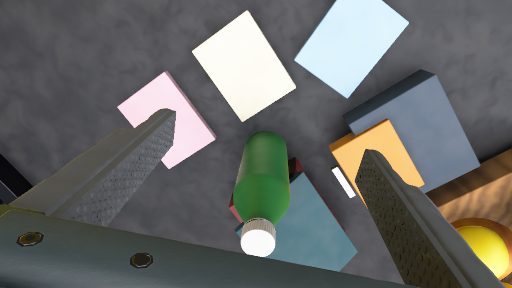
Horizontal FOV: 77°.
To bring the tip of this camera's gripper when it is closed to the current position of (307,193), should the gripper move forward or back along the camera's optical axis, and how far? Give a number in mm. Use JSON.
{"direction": "forward", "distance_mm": 267}

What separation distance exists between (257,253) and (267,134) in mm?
223

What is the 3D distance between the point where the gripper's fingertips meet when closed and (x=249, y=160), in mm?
216

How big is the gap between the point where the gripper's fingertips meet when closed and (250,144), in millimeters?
275

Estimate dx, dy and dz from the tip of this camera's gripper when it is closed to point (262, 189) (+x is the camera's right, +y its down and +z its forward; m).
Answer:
(0.000, 0.049, 0.151)

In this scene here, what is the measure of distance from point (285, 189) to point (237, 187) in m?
0.056

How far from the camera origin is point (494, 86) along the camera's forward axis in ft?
1.566

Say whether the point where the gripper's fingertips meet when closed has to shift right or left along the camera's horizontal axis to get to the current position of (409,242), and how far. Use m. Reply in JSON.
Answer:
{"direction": "right", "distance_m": 0.055}

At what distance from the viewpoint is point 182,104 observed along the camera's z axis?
0.501 m

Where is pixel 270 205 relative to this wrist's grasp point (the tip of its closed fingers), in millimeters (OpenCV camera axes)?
(8, 65, 140)

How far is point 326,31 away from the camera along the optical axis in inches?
17.73

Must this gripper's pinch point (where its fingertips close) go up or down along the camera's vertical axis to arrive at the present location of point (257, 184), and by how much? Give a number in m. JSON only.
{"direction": "down", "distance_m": 0.044}

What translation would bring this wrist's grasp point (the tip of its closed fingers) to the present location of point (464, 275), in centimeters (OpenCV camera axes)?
(5.9, 4.0, -10.5)

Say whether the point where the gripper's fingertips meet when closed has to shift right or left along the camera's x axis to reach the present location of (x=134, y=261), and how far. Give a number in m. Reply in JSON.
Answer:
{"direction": "left", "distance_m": 0.033}

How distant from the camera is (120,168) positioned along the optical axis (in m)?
0.130

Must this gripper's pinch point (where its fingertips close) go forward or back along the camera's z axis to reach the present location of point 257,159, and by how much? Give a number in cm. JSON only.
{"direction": "forward", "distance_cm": 20.7}

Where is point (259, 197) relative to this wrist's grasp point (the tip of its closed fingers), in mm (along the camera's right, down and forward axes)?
(-4, 57, 144)

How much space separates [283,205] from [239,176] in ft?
0.225

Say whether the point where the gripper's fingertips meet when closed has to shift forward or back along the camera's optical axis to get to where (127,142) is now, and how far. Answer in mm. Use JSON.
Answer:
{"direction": "back", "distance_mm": 63}

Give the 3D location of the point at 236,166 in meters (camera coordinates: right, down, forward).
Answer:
(-0.033, 0.038, 0.550)
